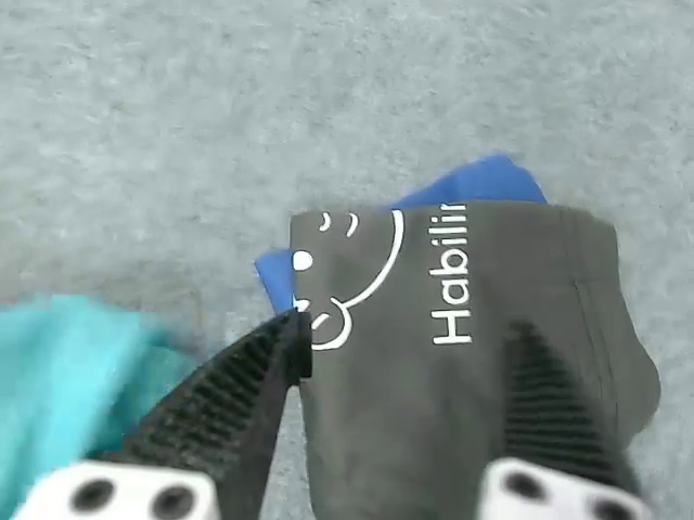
Operator: Give me the depth of pixel 100,262.
Robot: 265 mm
Operator: Determine the distance from pixel 113,264 to pixel 100,262.
Robot: 7 mm
Operator: Let me check the distance from pixel 355,402 to pixel 444,213.
Robot: 103 mm
Operator: How far from the camera would you say pixel 113,264 is?
Robot: 265 mm
